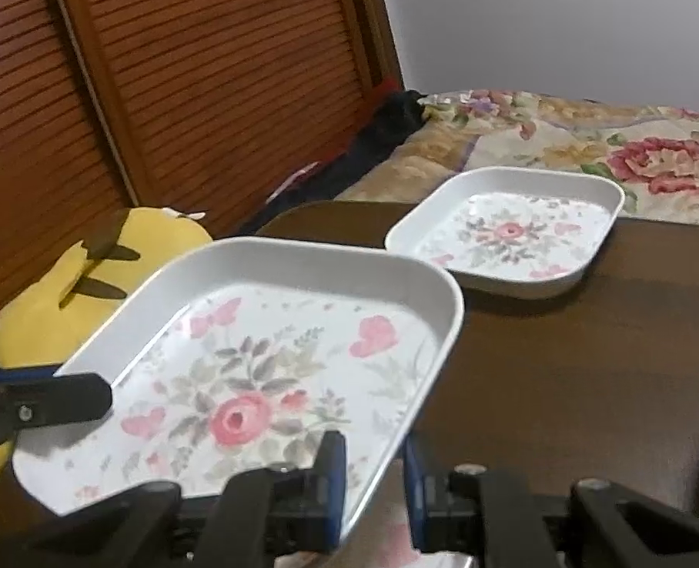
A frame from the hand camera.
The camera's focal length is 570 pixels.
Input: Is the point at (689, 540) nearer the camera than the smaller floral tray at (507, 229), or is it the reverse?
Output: the point at (689, 540)
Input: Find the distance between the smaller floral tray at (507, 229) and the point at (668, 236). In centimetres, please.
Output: 12.0 centimeters
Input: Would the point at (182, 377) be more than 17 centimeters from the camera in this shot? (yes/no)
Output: yes
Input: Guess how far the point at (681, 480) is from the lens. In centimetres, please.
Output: 20.6 centimeters
